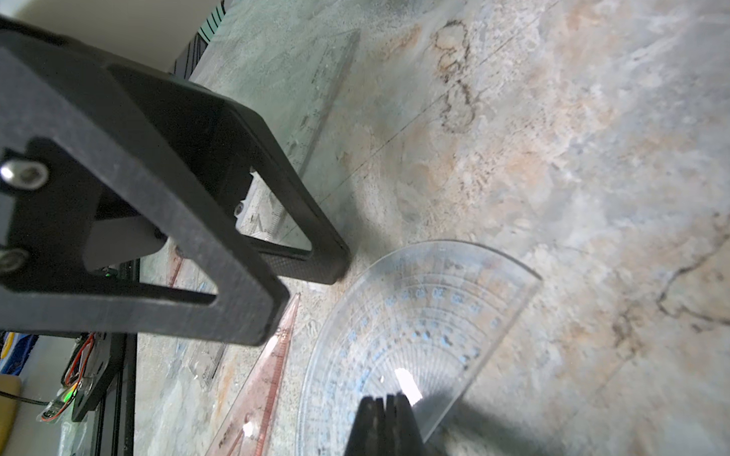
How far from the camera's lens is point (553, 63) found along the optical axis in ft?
0.32

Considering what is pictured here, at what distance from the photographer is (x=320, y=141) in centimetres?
17.5

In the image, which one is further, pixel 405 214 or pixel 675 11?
pixel 405 214

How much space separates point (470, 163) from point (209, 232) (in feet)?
0.26

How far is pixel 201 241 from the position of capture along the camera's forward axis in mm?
85

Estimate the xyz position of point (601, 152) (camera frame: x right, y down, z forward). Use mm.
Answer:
(59, -18, 82)

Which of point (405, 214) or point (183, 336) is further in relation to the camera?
point (405, 214)

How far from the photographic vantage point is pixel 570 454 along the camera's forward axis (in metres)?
0.07

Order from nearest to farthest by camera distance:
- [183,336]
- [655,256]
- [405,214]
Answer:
[655,256] < [183,336] < [405,214]

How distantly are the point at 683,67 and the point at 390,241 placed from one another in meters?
0.09

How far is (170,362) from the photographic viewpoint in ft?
0.73

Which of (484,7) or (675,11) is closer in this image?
(675,11)

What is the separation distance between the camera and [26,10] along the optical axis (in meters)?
0.10

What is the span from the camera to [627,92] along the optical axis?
0.267ft

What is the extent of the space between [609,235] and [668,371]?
2.7 centimetres

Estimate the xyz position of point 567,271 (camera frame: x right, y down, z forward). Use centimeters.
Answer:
(4.9, 1.0, 8.0)

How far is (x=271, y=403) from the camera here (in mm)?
141

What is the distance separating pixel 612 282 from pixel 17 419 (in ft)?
2.41

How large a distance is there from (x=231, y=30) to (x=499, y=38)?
0.43 metres

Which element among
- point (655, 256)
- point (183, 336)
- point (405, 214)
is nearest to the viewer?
point (655, 256)

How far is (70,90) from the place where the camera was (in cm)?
8.0

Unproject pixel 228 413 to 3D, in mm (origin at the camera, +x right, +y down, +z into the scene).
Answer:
(-62, 80, 160)

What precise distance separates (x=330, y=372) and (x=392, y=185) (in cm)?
6.7
